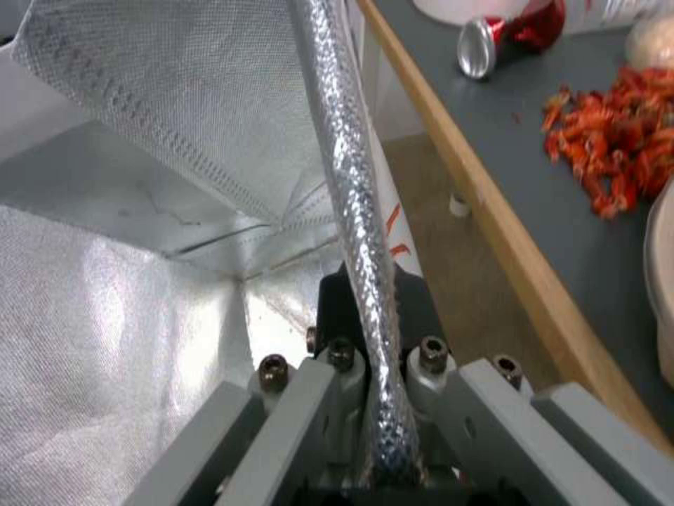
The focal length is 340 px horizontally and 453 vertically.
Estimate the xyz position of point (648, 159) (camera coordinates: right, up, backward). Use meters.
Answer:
(0.254, 0.059, -0.270)

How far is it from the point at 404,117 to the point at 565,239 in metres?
1.390

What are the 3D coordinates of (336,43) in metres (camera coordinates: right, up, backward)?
(0.000, 0.048, -0.101)

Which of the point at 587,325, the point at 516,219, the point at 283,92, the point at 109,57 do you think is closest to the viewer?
the point at 109,57

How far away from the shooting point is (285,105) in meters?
0.157

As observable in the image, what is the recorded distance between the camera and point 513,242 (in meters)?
0.262

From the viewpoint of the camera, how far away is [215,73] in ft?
0.442

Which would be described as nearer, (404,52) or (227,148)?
(227,148)

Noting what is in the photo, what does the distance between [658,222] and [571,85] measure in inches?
10.13

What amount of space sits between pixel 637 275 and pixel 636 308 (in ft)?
0.082

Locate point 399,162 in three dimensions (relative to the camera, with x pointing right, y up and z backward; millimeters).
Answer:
(279, 312, -1498)

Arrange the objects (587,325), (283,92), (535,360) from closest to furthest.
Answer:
(283,92) < (587,325) < (535,360)

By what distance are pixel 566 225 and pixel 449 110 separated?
15.5 centimetres

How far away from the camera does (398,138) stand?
5.215 feet

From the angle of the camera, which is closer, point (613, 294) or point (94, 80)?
point (94, 80)

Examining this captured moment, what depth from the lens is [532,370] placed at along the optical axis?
38.44 inches

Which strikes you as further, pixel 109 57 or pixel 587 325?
pixel 587 325

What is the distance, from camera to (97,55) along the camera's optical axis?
0.371 feet

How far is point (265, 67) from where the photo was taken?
138 millimetres

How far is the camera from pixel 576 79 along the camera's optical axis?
388 millimetres

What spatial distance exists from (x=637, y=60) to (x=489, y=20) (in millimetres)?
171

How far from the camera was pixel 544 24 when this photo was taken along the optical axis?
1.281 feet

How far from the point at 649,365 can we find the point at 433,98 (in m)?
0.270
